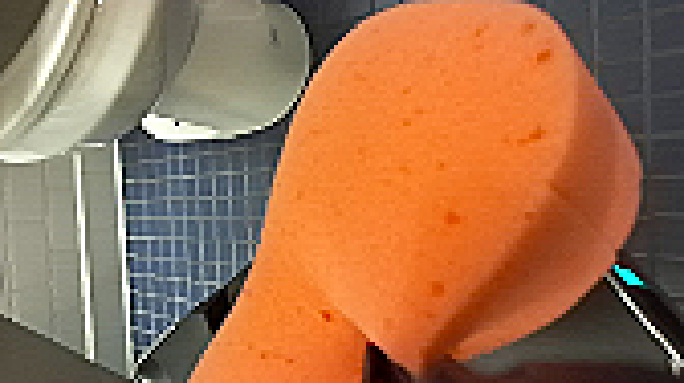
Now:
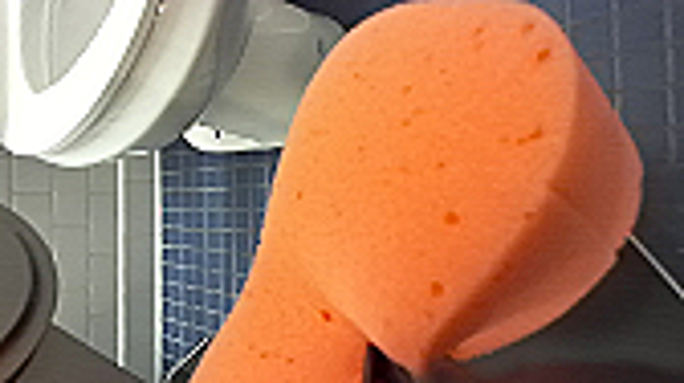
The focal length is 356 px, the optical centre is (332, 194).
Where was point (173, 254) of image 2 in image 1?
[137, 246]
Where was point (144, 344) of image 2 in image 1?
[113, 337]
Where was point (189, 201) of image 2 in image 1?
[152, 193]
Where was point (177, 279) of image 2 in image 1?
[143, 271]
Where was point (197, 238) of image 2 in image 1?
[163, 229]
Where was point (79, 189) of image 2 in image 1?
[31, 184]
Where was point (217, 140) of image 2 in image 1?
[177, 128]
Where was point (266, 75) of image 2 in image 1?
[221, 62]
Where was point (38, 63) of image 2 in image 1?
out of view
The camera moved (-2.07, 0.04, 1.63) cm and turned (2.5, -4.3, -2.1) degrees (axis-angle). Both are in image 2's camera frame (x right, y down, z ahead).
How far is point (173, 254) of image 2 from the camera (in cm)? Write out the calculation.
Match in image 1: (137, 246)
Lens distortion: small
Corrected for the turn = (137, 246) rotated by (-2.5, 4.3, 2.1) degrees = (167, 253)
Shift in x = 167 - 173 = -6 px, too small to triangulate
Depth ~ 97.3 cm
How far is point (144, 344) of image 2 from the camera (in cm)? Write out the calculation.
Match in image 1: (113, 337)
Lens distortion: small
Corrected for the turn = (113, 337) rotated by (-2.5, 4.3, 2.1) degrees = (140, 341)
Shift in x = 140 - 144 = -4 px, too small to triangulate
Depth ~ 96.9 cm
